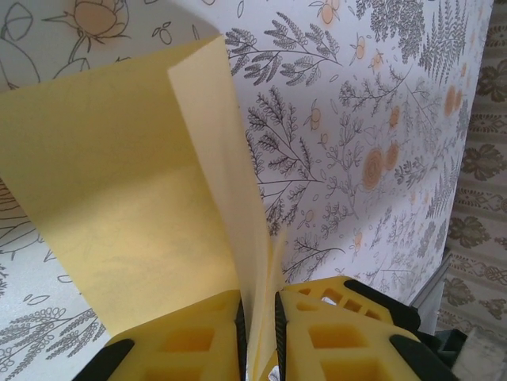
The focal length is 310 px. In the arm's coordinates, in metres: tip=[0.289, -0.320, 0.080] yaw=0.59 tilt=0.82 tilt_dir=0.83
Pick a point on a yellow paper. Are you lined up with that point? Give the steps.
Yellow paper: pixel (99, 163)
Going straight down, the gripper lands at: (159, 244)
Gap right in the picture ≈ -0.020 m
Gap up in the picture ≈ 0.039 m
Picture right, in the arm's axes = (cos(yaw), sin(yaw)) = (cos(0.59), sin(0.59)) = (0.831, 0.556)
Picture up, in the arm's axes = (-sin(yaw), cos(yaw)) = (-0.556, 0.831)
Move = gap right × picture right + gap up × picture up = -0.020 × (0.831, 0.556) + 0.039 × (-0.556, 0.831) = (-0.038, 0.021) m
Goal = tip + move = (0.289, -0.320) + (-0.038, 0.021) = (0.251, -0.299) m
Distance to move = √((-0.038)² + 0.021²) = 0.043 m
Lined up (within 0.02 m)? 0.043 ≥ 0.02, so no
